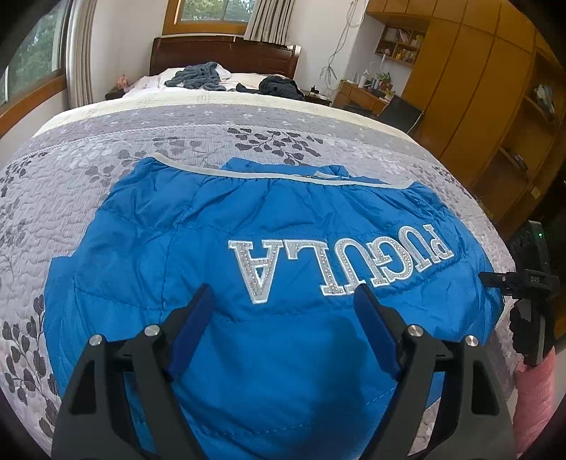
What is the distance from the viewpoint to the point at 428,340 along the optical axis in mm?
66

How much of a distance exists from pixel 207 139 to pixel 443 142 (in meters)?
1.756

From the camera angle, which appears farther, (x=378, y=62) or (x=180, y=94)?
(x=378, y=62)

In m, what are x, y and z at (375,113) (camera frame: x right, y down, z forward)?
(0.977, -1.284, 1.935)

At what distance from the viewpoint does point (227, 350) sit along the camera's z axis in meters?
0.111

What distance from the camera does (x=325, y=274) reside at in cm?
15.1

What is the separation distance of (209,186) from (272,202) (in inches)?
2.38

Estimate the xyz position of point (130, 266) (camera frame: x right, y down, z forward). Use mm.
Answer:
(-101, 23, 115)

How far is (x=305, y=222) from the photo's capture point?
190 millimetres

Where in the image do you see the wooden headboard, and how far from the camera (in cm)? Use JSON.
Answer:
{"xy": [226, 53], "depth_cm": 181.5}

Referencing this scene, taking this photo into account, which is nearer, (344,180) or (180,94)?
(344,180)

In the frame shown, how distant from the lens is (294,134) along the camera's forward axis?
1.342ft

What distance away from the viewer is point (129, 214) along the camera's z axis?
13.7 cm

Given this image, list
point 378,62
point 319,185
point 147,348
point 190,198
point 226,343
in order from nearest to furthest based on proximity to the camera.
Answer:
point 147,348 < point 226,343 < point 190,198 < point 319,185 < point 378,62

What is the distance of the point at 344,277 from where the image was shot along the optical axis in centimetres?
15.2

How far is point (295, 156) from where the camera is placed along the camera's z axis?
0.351 metres

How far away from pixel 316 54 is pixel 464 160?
2260mm

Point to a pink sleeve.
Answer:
(534,396)

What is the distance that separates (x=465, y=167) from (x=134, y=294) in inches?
71.53

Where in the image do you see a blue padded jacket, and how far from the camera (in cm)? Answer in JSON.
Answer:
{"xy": [269, 255], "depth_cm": 15.3}
